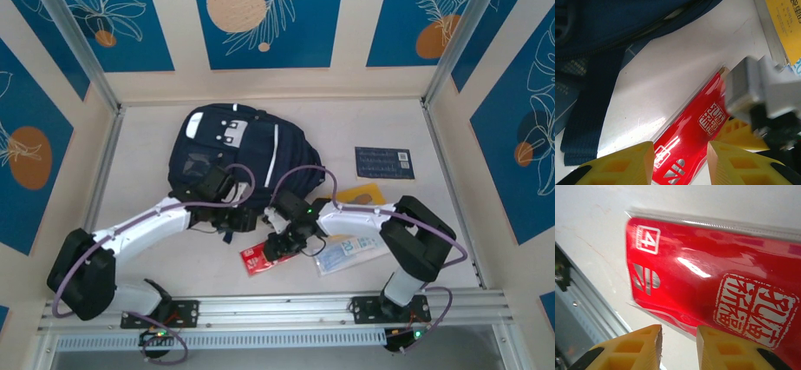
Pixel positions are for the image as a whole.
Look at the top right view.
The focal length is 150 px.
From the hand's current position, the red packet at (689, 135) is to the right.
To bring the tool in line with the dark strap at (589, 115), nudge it left.
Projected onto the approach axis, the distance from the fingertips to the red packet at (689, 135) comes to 0.074 m.
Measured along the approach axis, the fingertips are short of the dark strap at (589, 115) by 0.036 m.
